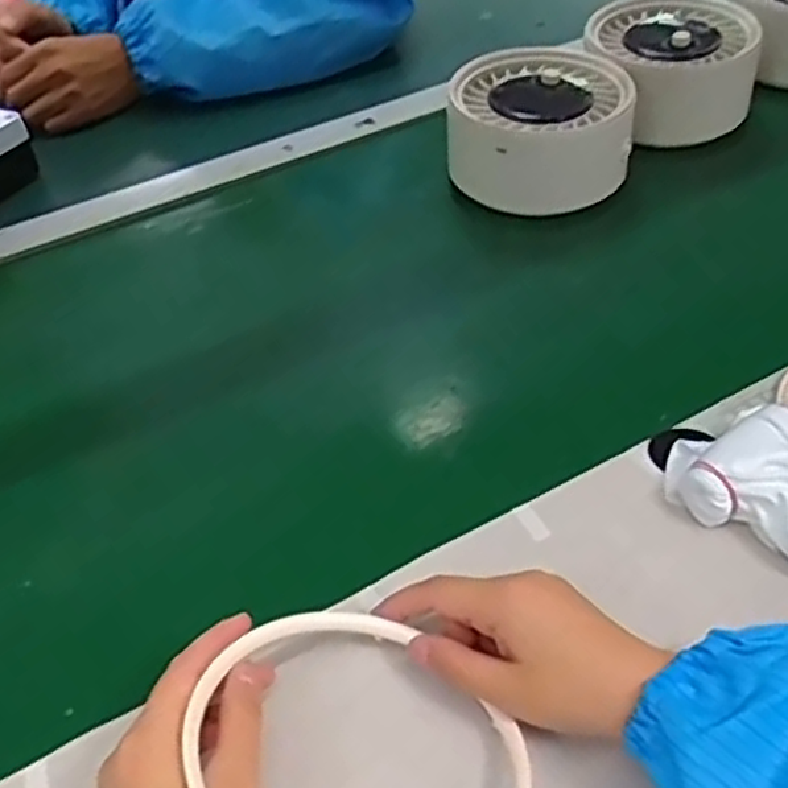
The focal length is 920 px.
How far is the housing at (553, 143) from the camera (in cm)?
70.8
